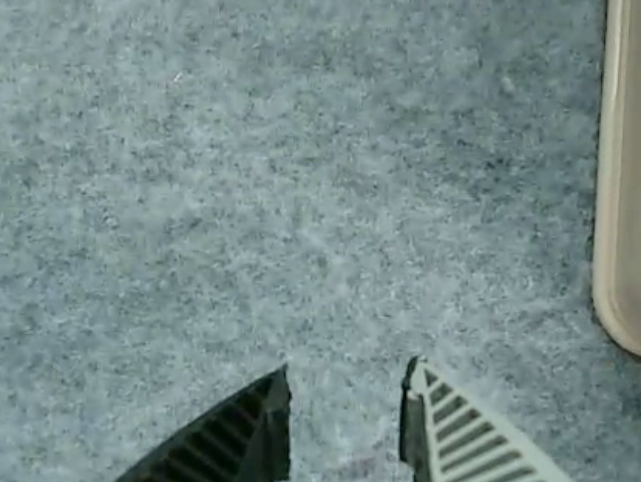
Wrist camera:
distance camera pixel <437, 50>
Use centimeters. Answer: 19.8 cm
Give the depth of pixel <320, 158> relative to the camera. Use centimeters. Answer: 19.3 cm
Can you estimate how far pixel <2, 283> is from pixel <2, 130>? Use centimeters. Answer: 4.2 cm
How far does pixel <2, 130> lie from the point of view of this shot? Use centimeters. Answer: 19.5 cm
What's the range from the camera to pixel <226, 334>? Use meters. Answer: 0.185 m
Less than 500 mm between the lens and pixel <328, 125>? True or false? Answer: true
